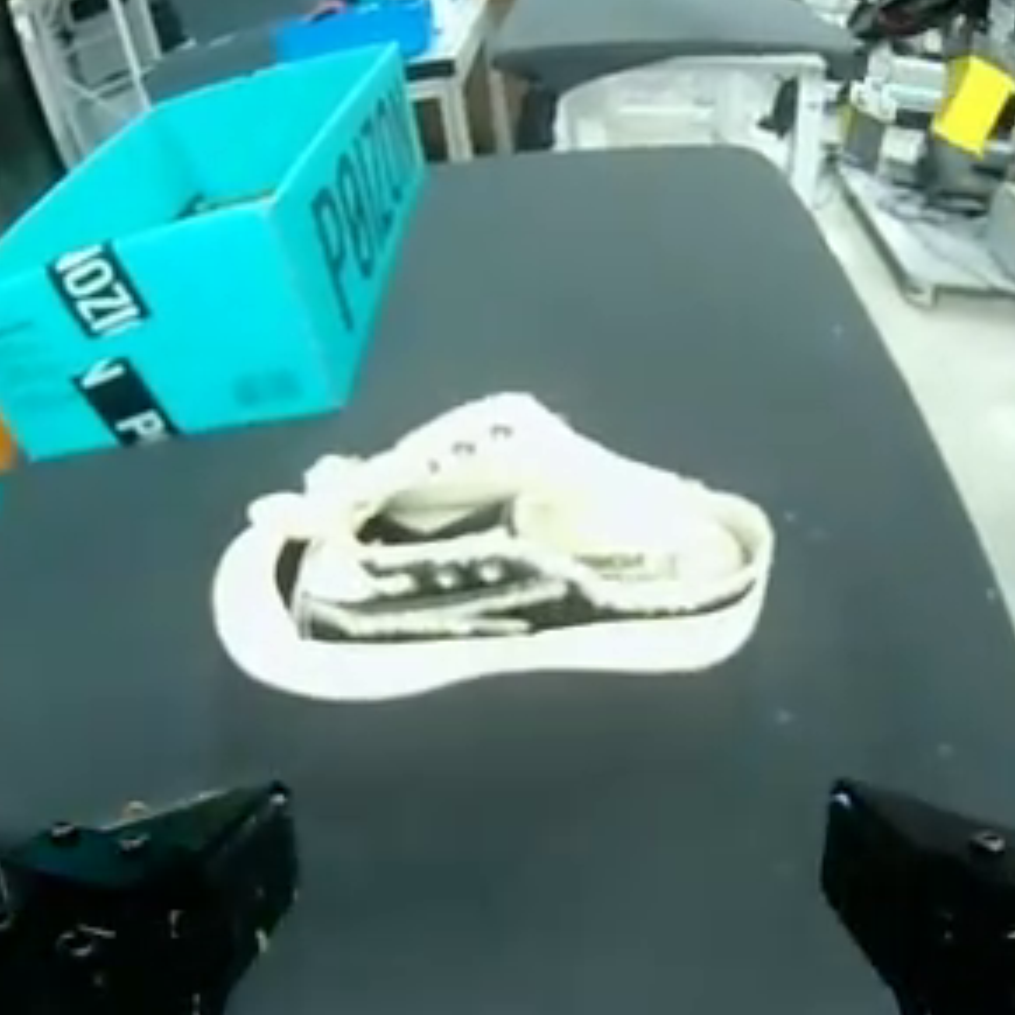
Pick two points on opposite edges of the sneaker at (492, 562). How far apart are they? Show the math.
True size ≈ 12.3 cm
Opposite edges: (478, 405), (502, 673)
Size in the image = √((502 − 478)² + (673 − 405)²) = 269 px
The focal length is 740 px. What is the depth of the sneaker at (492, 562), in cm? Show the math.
Distance from the camera = focal length × true size ÷ size in the image = 740 × 12.3 ÷ 269 = 33.8 cm
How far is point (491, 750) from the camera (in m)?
0.32
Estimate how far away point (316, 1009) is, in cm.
24.6
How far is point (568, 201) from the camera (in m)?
0.64
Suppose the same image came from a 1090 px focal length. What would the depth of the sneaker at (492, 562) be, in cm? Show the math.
Distance from the camera = focal length × true size ÷ size in the image = 1090 × 12.3 ÷ 269 = 49.8 cm
